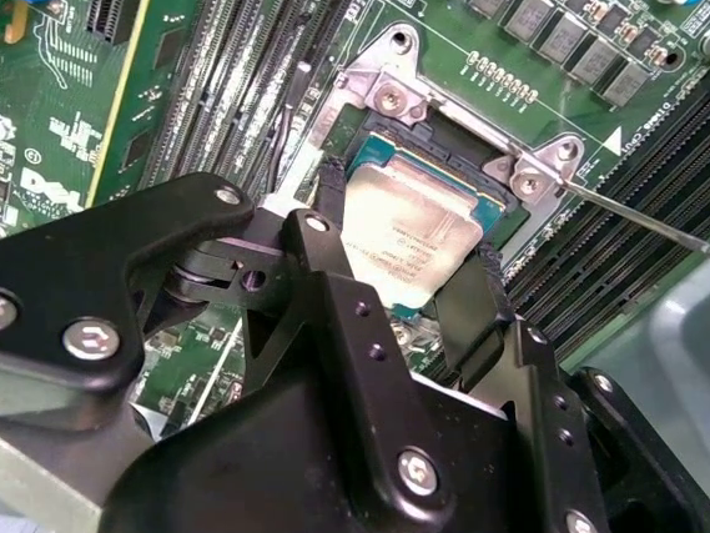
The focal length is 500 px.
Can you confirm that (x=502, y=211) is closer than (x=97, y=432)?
No

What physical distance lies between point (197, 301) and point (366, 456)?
56 millimetres

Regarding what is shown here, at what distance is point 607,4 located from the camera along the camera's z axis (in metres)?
0.119

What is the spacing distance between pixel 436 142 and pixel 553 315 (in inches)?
3.02

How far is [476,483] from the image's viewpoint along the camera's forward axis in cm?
7.4

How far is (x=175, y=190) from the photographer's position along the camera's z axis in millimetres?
97

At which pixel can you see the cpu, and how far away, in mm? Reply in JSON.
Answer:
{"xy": [413, 240], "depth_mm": 147}

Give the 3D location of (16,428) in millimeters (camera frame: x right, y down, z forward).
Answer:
(-40, 19, 58)

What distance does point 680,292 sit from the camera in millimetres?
161

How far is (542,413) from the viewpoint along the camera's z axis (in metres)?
0.086

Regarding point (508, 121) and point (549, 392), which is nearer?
point (549, 392)

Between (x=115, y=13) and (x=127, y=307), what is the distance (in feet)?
0.296

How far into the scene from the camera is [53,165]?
159 millimetres

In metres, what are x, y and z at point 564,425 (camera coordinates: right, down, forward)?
(0.037, 0.028, 0.087)

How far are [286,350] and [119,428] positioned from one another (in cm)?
3.3

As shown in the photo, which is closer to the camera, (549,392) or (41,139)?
(549,392)

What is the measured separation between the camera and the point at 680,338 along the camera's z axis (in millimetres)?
156

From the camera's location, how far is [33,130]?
152mm
